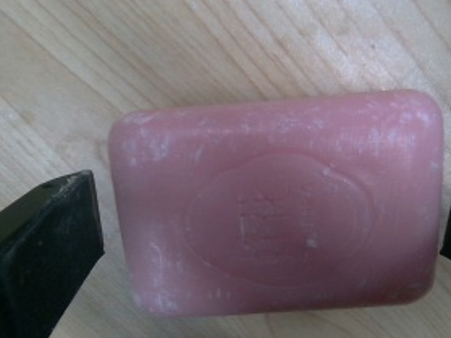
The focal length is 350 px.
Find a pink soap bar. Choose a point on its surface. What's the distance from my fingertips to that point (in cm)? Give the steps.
Where the fingertips would meet: at (280, 198), depth ≈ 11.2 cm
Pink soap bar: at (278, 193), depth ≈ 6.7 cm
Ahead = object depth − fingertip depth = 6.7 − 11.2 = -4.5 cm
Right of the fingertips ≈ -0.4 cm
Down from the fingertips ≈ -0.4 cm
Straight-line distance = √(ahead² + right² + down²) = √((-4.5)² + (-0.4)² + (-0.4)²) = 4.5 cm
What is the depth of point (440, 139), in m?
0.067
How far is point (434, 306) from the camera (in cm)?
11.4
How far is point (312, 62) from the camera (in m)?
0.099
